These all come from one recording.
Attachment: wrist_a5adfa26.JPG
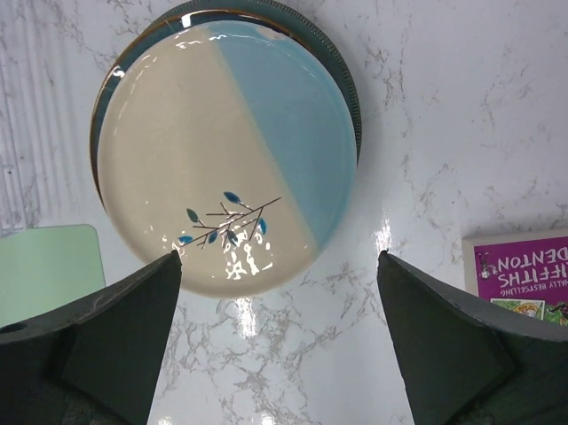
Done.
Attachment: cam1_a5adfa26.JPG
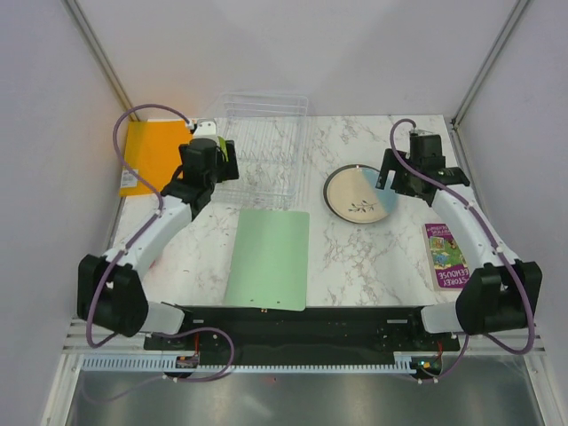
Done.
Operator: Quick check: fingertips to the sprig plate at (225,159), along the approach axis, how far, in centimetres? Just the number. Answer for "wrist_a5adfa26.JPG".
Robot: 12.5
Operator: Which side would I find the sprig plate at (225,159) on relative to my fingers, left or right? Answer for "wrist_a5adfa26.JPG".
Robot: left
